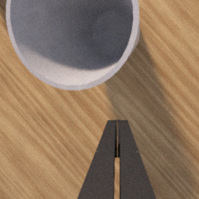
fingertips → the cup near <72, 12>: 10.6cm.
